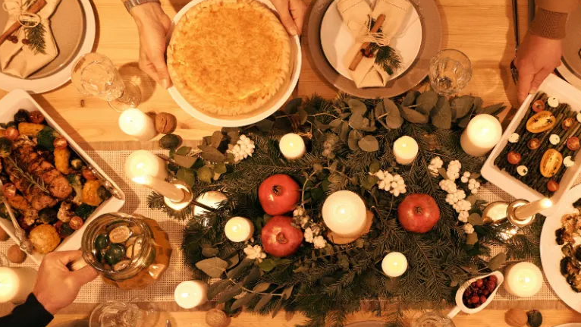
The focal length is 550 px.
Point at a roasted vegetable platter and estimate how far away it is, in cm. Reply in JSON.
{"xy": [32, 174], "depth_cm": 100.3}
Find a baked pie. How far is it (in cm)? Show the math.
Location: (229, 56)
Edges: (170, 73), (289, 38)
Apparent size = √((289 - 170)² + (73 - 38)²) = 124 px
Actual size ≈ 22.8 cm
Depth = focal length · actual size / apparent size = 550 · 22.8 / 124 = 101.1 cm
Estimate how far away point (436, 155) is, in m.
1.003
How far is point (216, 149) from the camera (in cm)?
101.0
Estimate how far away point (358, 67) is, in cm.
103.5
